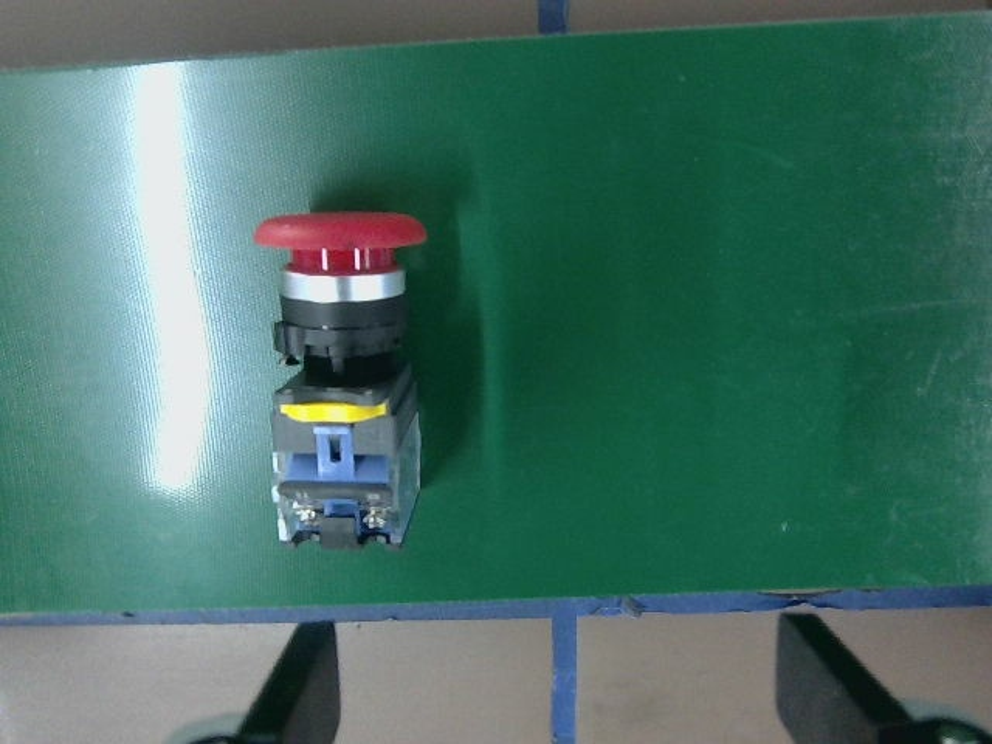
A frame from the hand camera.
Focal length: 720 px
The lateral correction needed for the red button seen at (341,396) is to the left.
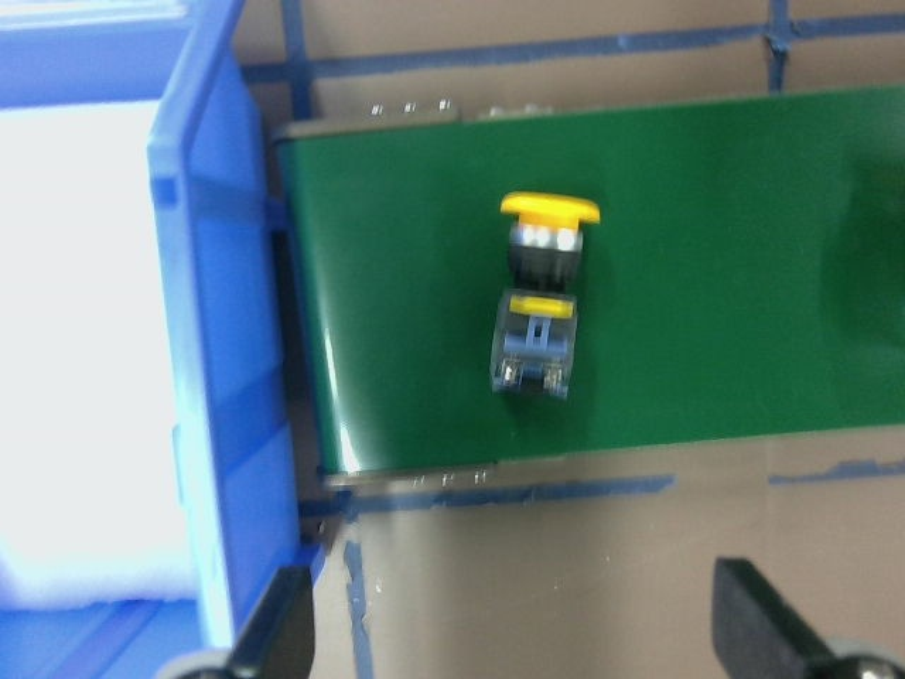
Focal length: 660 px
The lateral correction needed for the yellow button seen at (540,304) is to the right.
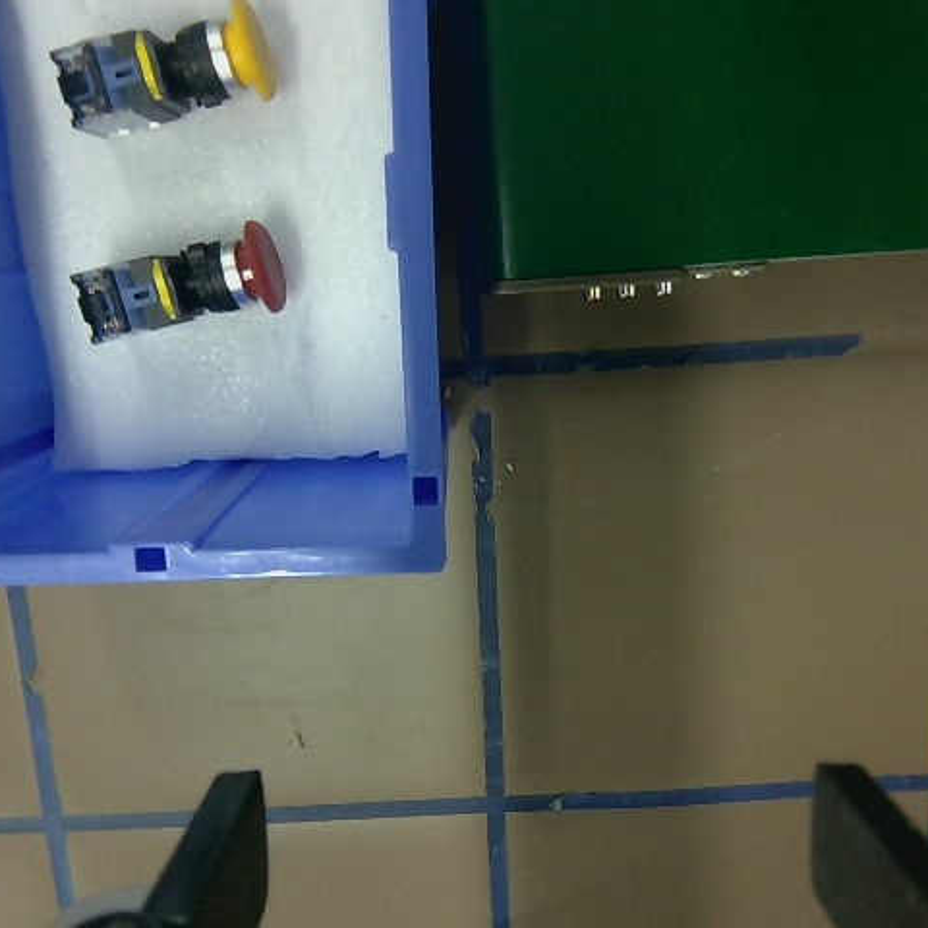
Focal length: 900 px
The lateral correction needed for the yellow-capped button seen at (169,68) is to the left.
